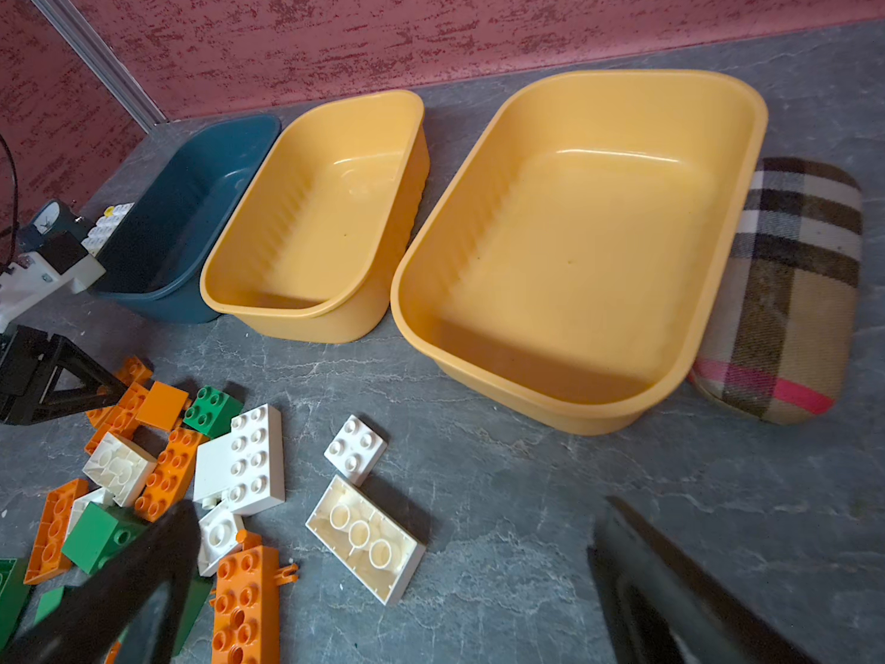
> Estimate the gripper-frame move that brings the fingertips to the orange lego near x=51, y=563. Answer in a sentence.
You'd move 25.9 cm to the left, 21.8 cm down and 12.5 cm forward.
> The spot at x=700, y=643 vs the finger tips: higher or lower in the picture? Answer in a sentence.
In the picture, the spot at x=700, y=643 appears lower than the finger tips.
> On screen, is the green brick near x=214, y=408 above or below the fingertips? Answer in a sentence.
In the image, the green brick near x=214, y=408 is above the fingertips.
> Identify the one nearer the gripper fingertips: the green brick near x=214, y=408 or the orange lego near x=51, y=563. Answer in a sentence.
If you compare the green brick near x=214, y=408 and the orange lego near x=51, y=563, the one nearest the gripper jaws is the green brick.
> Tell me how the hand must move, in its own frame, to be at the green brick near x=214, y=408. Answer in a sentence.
Move the gripper 14.1 cm to the left, 12.9 cm down and 18.8 cm forward.
